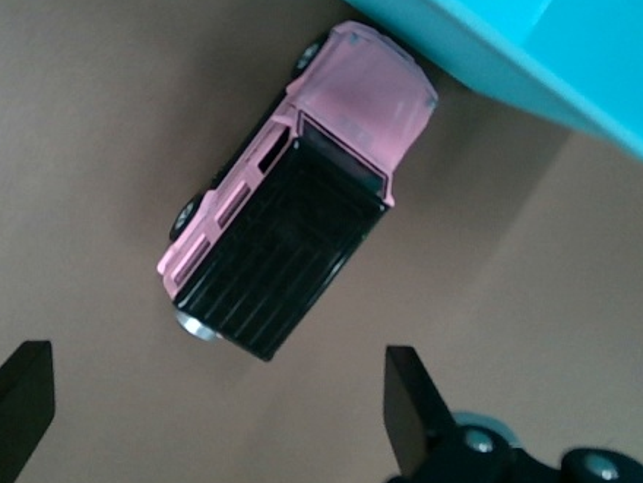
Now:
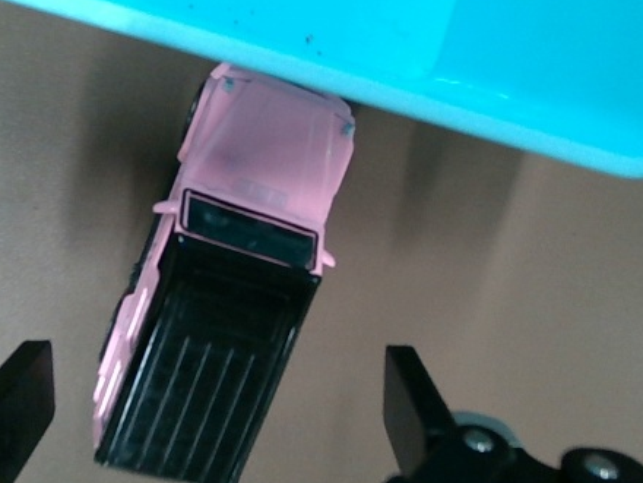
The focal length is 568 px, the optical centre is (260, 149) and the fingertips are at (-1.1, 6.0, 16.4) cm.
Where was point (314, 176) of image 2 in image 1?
[397, 131]
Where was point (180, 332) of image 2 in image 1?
[272, 216]
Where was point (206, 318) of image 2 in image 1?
[296, 210]
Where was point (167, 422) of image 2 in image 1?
[240, 286]
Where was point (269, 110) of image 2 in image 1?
[377, 68]
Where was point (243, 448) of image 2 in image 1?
[287, 329]
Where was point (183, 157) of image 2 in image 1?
[295, 88]
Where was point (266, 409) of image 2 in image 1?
[308, 306]
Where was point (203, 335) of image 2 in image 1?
[289, 223]
